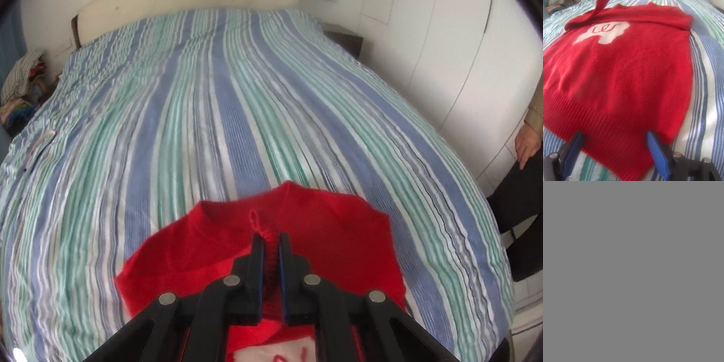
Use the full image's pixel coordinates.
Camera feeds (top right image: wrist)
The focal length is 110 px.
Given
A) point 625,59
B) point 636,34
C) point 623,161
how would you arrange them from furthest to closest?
1. point 636,34
2. point 625,59
3. point 623,161

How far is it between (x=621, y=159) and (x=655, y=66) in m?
0.11

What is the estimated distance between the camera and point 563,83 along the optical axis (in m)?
0.13

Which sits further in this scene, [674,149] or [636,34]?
[636,34]

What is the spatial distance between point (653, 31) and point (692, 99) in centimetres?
15.1

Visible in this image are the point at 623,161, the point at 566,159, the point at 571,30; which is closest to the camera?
the point at 566,159

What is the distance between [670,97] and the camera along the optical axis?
0.12 m

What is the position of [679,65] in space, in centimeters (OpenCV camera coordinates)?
(6.0, -3.3, 13.7)

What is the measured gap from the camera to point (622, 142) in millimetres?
96

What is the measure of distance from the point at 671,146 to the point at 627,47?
0.14 m

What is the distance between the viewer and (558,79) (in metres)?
0.14

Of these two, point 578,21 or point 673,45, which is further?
point 578,21

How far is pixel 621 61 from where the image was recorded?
14.7cm

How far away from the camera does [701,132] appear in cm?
9.3

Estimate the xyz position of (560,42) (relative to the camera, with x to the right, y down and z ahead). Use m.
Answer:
(-0.184, -0.136, 0.234)

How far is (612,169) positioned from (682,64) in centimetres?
14.7

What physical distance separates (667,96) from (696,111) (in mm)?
37

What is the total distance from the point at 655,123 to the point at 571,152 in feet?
0.26

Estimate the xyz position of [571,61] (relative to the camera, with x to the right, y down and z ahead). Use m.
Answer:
(-0.097, -0.049, 0.158)

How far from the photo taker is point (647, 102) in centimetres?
11.3

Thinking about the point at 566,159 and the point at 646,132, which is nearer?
the point at 566,159

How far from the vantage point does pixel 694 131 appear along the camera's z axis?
0.10 meters

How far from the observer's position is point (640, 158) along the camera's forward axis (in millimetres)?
89
